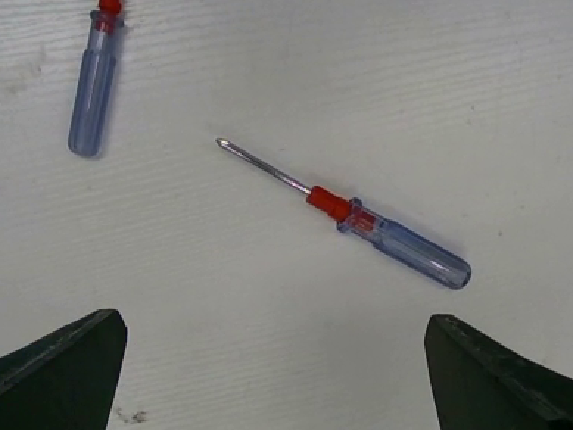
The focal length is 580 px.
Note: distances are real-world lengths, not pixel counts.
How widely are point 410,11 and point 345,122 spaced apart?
6.8 centimetres

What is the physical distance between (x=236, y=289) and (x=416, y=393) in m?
0.126

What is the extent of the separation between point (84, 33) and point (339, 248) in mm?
170

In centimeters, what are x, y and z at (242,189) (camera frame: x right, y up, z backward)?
(-2.3, 1.3, -30.9)

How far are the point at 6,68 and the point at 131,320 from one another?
14.1cm

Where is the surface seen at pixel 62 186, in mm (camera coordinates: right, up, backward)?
(-114, 14, -297)

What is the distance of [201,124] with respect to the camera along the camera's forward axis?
0.303 m

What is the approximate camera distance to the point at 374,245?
31.1cm

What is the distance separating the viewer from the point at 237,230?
31.2 cm

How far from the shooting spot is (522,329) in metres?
0.340

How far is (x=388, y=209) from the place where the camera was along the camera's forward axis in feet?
1.055

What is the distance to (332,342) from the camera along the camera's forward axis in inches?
12.81

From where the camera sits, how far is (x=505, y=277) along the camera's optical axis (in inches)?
13.19

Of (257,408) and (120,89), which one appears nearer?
(120,89)

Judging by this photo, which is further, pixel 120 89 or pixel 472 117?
pixel 472 117

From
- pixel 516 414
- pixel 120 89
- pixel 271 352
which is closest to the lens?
pixel 516 414

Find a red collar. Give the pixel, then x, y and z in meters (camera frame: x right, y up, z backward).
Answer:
(329, 203), at (0.023, 0.005, -0.303)

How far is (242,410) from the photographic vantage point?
12.71 inches
